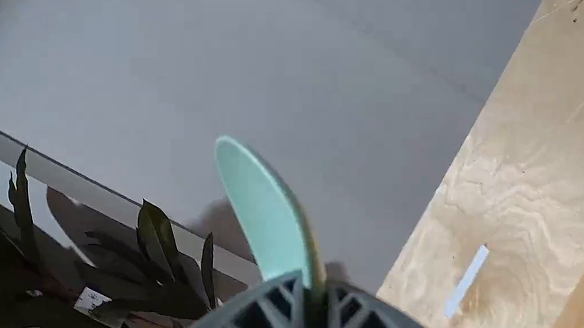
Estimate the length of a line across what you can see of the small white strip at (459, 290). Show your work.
Actual size ≈ 4.5 cm
Edge pixels: (445, 316), (485, 246)
Apparent size = √((485 − 445)² + (316 − 246)²) = 81 px
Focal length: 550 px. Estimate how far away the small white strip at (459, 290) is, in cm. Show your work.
Distance from the camera = focal length × actual size / apparent size = 550 × 4.5 / 81 = 30.6 cm
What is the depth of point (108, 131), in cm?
165.2
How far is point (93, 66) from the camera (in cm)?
162.3
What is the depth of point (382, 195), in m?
1.733
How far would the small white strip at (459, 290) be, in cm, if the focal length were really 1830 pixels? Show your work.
Distance from the camera = focal length × actual size / apparent size = 1830 × 4.5 / 81 = 101.7 cm
